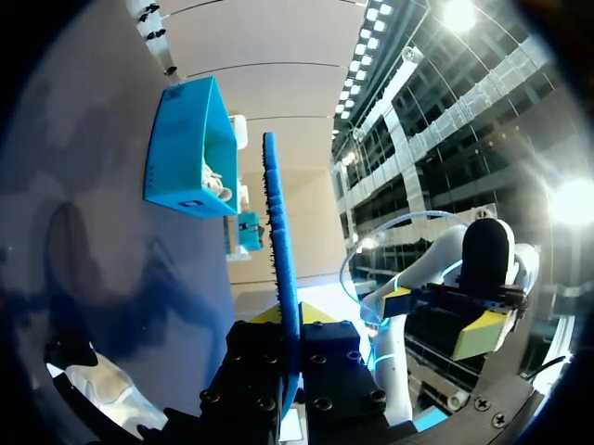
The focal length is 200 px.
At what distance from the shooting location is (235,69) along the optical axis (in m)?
1.369

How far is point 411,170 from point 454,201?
4.680ft

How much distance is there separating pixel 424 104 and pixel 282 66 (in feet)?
13.443

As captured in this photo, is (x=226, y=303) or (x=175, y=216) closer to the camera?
(x=175, y=216)

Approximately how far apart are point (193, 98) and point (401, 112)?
19.099 feet

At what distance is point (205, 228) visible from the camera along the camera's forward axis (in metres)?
0.696

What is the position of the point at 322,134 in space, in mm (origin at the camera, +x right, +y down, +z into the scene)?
(366, -1240, 2420)

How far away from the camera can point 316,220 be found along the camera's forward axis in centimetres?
257.0

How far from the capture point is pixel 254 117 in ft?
6.810

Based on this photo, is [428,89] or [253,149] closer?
[253,149]

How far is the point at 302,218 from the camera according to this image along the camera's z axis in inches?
100.95

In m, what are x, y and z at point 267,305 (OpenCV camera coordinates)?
(-0.308, 0.879, 2.063)

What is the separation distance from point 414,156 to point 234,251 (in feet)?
15.609

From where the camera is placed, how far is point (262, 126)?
2.208m

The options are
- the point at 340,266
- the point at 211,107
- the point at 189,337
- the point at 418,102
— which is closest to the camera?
the point at 189,337

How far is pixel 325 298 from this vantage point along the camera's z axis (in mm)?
1986

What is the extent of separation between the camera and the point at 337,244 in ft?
8.107

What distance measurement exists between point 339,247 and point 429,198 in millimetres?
3421

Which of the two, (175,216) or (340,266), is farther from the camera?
(340,266)

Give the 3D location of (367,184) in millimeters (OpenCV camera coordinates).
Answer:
(2474, -1453, 6354)

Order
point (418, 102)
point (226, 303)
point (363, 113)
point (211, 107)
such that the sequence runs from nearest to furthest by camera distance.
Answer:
1. point (211, 107)
2. point (226, 303)
3. point (418, 102)
4. point (363, 113)

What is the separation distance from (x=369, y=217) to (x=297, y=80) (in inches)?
231.13

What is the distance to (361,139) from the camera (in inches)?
247.65
